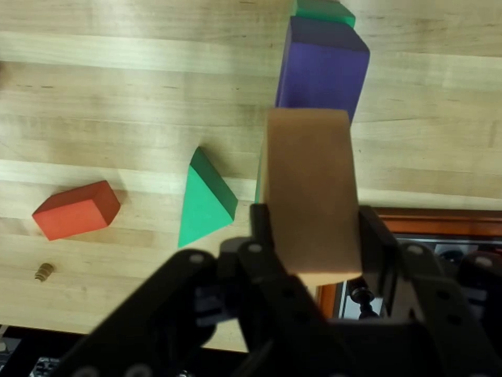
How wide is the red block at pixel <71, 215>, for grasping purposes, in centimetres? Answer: That'd be about 4.9 cm.
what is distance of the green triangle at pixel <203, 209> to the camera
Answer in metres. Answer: 0.367 m or so.
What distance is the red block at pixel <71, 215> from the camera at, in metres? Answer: Estimated at 0.389 m.
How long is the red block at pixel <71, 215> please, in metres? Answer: 0.084 m end to end.
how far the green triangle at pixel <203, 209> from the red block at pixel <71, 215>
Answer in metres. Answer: I get 0.137 m.
